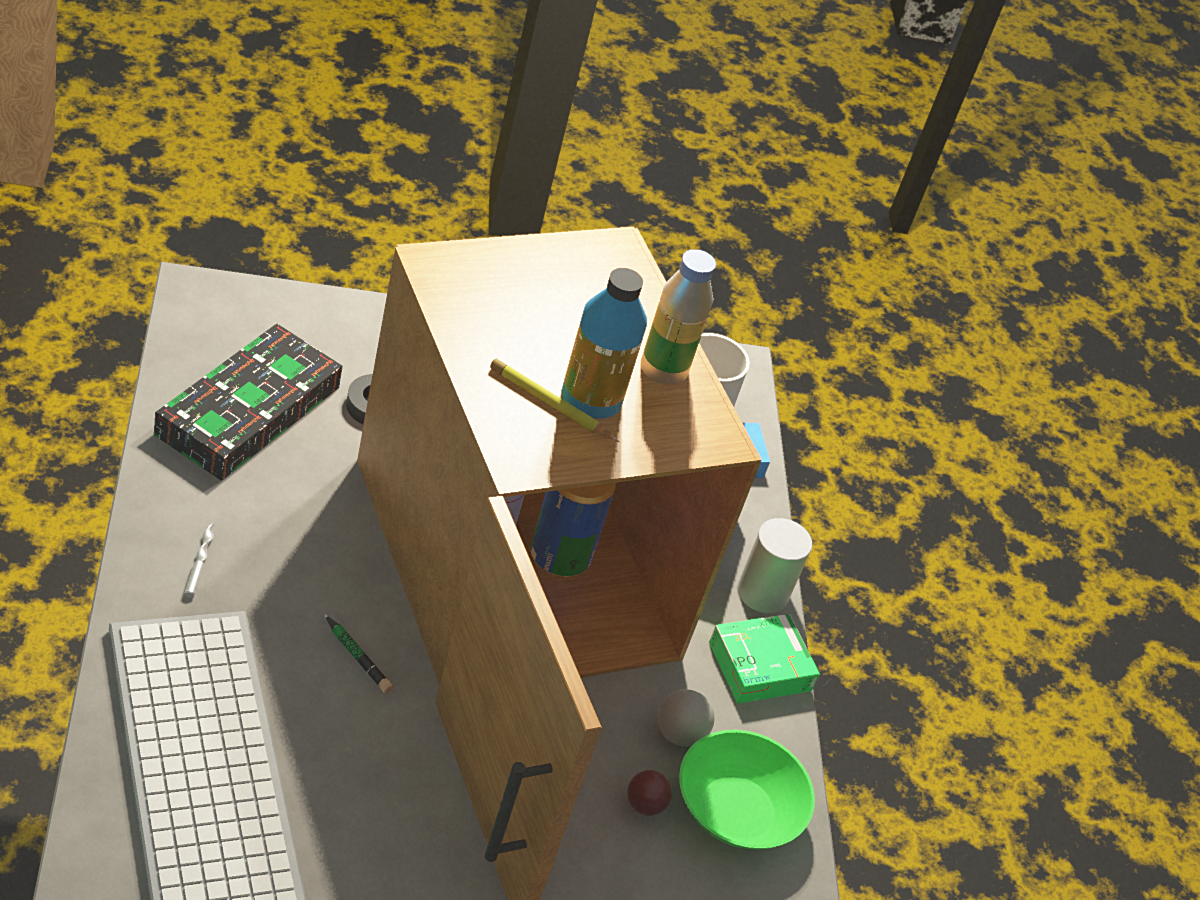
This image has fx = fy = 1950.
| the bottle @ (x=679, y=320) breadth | 0.05 m |
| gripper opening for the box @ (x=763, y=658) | 0.09 m |
